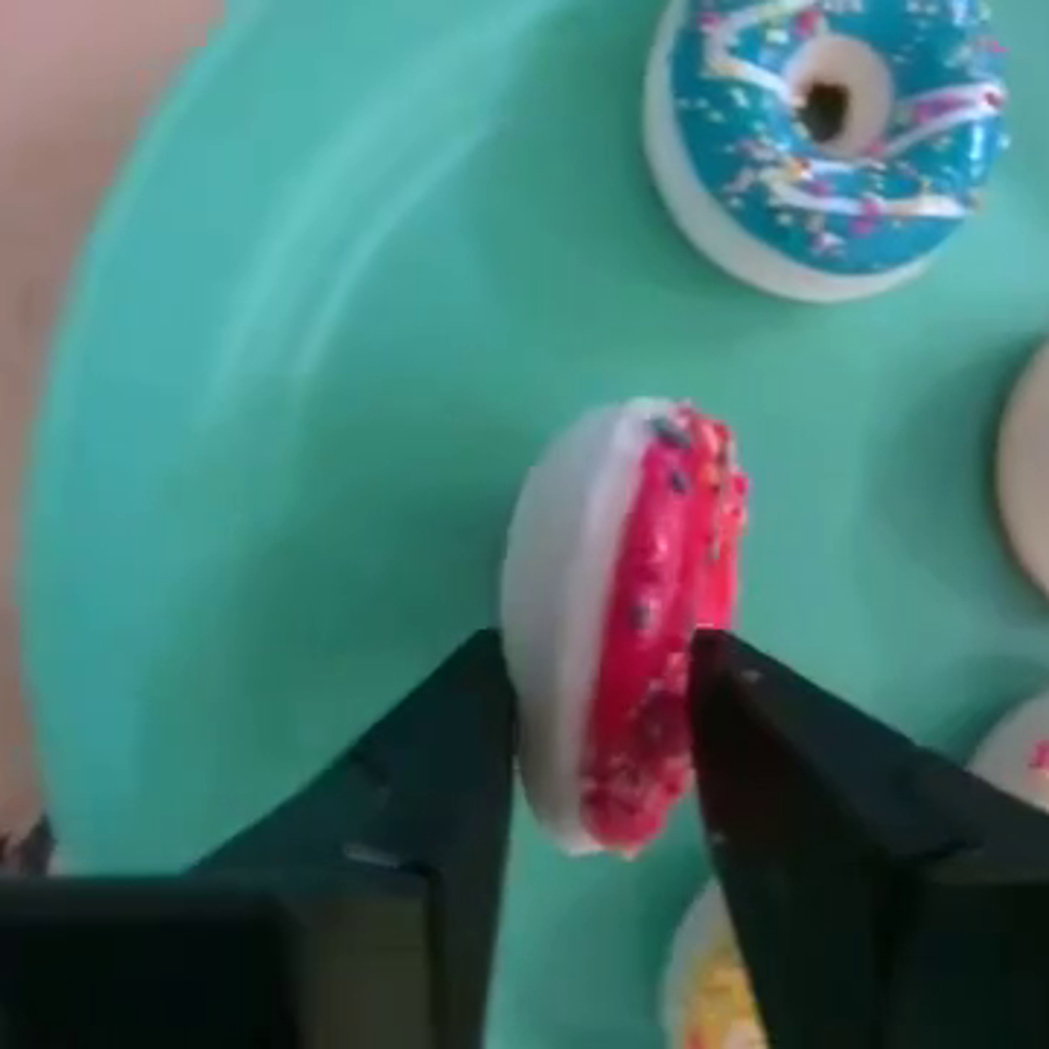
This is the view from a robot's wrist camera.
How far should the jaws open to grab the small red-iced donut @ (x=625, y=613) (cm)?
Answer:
2.0 cm
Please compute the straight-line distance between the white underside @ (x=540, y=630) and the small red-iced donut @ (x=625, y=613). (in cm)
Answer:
0.9 cm
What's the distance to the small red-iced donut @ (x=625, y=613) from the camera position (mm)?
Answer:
93 mm
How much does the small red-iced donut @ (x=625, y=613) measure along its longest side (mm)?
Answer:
48 mm
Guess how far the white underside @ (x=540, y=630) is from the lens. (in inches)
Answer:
3.7 in
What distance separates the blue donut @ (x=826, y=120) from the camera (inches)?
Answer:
4.7 in
